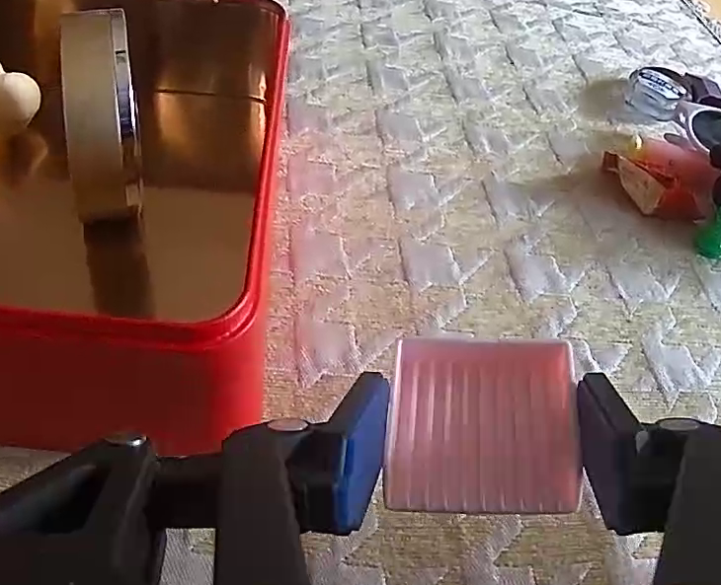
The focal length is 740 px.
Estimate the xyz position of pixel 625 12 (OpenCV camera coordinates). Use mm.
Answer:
(189, -203, 485)

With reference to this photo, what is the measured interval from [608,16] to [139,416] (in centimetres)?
42.8

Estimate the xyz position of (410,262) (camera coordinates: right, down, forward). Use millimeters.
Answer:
(19, -12, 290)

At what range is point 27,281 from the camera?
255 mm

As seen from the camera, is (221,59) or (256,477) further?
(221,59)

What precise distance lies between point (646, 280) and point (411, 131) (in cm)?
13.2

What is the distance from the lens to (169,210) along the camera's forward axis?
288 mm

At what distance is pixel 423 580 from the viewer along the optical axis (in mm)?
202

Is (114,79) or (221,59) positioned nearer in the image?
(114,79)

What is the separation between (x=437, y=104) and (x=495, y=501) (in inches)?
10.69

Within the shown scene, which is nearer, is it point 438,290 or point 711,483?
point 711,483

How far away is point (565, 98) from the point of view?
39.1 centimetres

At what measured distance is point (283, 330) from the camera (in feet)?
0.853

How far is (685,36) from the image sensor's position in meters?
0.473

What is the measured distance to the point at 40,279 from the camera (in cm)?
25.6

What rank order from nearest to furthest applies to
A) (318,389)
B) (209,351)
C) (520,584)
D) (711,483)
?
(711,483) < (209,351) < (520,584) < (318,389)

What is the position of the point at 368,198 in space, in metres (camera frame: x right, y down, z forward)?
(0.003, -0.040, 0.312)

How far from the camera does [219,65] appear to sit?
0.317m

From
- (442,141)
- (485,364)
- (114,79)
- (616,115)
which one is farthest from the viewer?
(616,115)

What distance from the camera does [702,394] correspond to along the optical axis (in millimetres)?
257

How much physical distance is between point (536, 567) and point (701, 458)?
0.135 meters

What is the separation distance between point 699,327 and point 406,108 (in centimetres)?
17.8

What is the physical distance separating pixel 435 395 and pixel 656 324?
166mm
